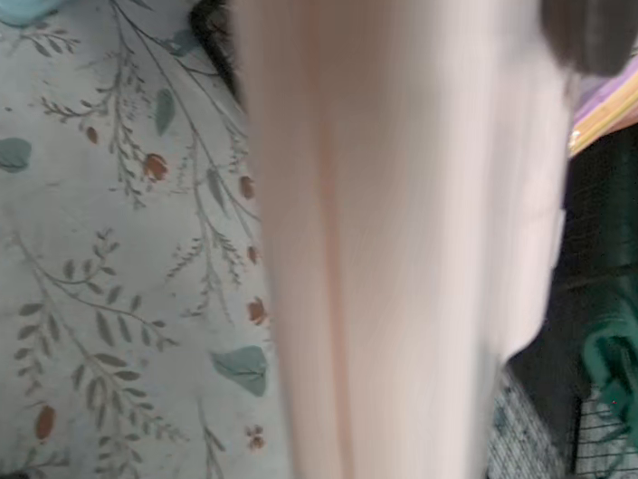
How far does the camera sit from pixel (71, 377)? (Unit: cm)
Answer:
It's 21.3 centimetres away.
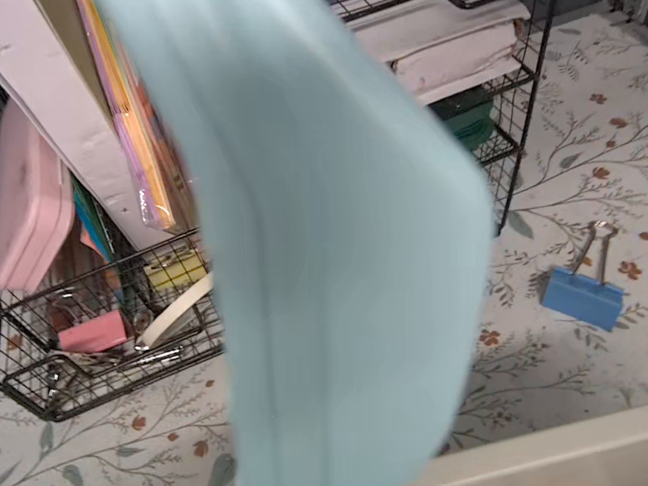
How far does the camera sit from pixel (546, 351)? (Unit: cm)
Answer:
It's 37.1 centimetres away.
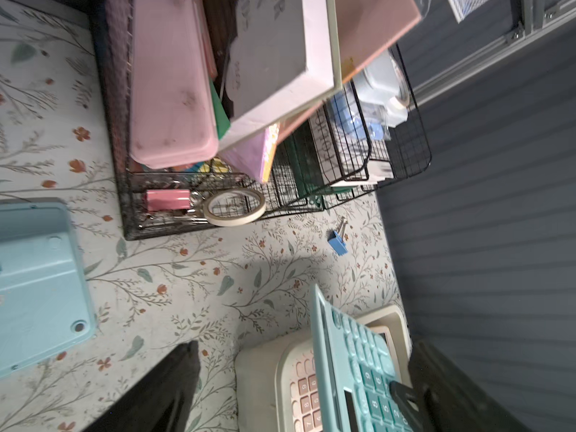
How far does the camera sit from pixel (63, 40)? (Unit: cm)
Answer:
It's 32.1 centimetres away.
